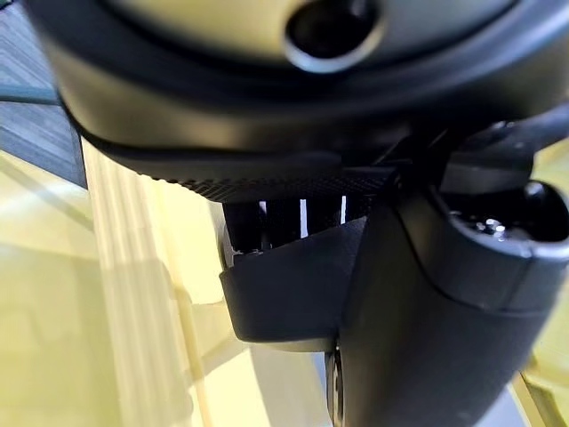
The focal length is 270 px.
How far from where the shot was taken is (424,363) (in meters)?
0.074

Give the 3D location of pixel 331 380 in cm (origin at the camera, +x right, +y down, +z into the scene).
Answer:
(1.4, 6.4, 11.3)

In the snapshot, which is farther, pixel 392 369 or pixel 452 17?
pixel 392 369

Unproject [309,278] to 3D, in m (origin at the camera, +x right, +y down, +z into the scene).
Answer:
(0.005, 0.022, 0.112)

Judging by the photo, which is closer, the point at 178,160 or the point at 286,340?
the point at 178,160

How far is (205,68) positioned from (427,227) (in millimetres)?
58

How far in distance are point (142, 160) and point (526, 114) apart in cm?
8.6

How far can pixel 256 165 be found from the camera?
6.6 cm

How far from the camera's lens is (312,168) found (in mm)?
67

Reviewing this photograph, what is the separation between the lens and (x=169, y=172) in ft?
0.228

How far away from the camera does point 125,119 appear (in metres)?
0.057

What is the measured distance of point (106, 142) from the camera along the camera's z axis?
0.210 feet

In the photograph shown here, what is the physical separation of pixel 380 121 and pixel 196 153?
0.138 feet

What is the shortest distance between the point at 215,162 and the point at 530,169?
0.238ft

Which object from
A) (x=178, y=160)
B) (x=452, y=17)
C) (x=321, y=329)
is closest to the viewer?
(x=452, y=17)

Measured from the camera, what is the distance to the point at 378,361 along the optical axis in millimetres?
84

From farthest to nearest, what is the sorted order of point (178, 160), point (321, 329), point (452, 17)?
1. point (321, 329)
2. point (178, 160)
3. point (452, 17)

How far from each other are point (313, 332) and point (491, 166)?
85 millimetres

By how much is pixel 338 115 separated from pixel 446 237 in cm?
3.6

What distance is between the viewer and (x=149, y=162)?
66 millimetres

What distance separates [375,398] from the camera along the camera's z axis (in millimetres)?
85

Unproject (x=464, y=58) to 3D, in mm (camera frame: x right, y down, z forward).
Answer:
(30, -30, 48)
